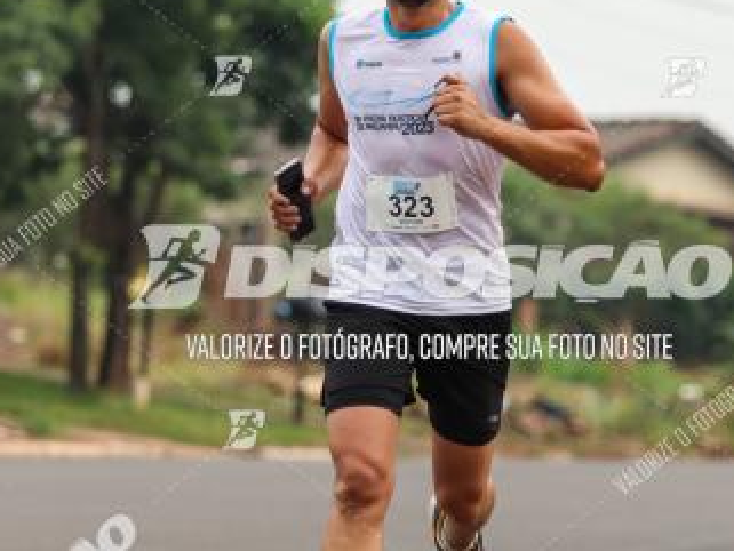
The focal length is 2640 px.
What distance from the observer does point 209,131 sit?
3130 cm

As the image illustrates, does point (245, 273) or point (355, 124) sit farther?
point (245, 273)

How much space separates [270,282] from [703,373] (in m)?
9.01

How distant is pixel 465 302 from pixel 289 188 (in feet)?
1.96

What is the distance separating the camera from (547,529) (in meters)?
17.0

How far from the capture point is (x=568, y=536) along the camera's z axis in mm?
16508

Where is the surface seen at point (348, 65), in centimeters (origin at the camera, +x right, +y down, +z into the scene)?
(-5, -60, 747)

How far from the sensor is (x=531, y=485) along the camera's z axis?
2213cm

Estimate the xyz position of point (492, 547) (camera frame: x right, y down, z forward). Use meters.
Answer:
(0.74, 1.60, 15.42)

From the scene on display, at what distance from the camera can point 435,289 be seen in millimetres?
7408

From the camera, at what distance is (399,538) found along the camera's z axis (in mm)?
15615

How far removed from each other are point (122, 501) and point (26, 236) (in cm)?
1064

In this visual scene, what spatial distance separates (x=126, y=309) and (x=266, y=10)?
179 inches

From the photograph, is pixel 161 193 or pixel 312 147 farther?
pixel 161 193

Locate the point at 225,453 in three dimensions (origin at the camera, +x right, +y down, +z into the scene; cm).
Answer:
(-141, 177, 2618)

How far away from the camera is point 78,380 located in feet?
103

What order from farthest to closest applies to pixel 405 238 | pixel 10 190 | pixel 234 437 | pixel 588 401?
pixel 588 401 > pixel 10 190 > pixel 234 437 > pixel 405 238

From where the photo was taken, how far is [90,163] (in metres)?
30.8

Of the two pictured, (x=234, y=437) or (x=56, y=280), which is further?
(x=56, y=280)

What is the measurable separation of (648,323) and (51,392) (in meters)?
14.0

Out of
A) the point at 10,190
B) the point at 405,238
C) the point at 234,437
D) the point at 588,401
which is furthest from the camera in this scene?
the point at 588,401

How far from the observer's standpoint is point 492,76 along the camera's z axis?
7337 mm

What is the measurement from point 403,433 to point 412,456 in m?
4.55
